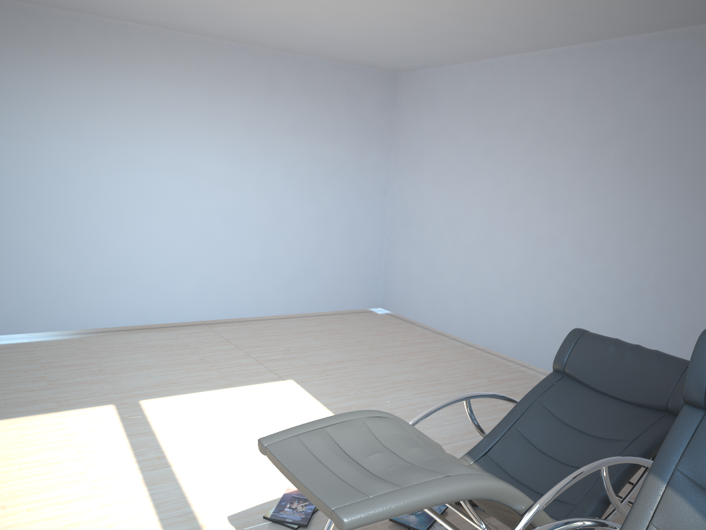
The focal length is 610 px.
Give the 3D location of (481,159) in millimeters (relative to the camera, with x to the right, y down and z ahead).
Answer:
(1317, -1084, 6264)

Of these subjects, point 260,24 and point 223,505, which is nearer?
point 223,505

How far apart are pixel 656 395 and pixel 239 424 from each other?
2.53 metres

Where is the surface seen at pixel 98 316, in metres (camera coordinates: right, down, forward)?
(-2.47, 0.50, 5.94)

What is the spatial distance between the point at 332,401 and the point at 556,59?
11.7 ft

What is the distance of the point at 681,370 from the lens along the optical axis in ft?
9.19

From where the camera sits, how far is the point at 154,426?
3947mm

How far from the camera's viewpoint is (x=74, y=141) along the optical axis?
557cm

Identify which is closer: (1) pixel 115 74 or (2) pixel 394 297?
(1) pixel 115 74

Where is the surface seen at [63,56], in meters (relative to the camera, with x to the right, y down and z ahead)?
(-2.57, -1.85, 5.41)

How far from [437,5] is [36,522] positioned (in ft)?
13.2

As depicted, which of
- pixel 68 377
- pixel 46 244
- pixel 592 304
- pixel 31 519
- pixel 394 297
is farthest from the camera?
pixel 394 297

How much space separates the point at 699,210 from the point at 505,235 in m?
1.88

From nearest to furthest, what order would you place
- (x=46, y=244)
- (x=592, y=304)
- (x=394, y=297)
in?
(x=592, y=304) → (x=46, y=244) → (x=394, y=297)

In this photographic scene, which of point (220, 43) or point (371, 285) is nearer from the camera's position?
point (220, 43)

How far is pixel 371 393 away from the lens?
482cm

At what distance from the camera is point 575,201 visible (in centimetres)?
533

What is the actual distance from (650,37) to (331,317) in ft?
14.1

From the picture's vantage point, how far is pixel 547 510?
8.43 feet

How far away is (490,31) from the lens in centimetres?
504

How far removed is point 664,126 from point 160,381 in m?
4.34

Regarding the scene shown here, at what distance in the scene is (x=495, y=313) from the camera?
6149 millimetres

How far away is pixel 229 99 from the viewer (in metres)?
6.30
